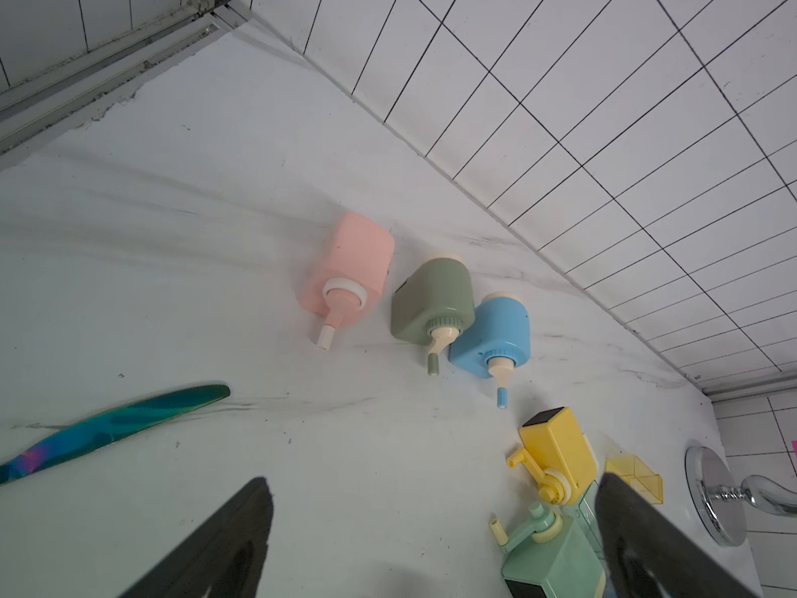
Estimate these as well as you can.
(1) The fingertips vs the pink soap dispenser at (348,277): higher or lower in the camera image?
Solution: The fingertips are lower in the camera image.
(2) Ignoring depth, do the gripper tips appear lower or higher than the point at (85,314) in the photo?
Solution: The gripper tips are lower in the photo.
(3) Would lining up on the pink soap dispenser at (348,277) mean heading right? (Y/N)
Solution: N.
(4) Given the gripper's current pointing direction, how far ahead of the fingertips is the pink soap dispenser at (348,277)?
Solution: Something like 17.8 centimetres.
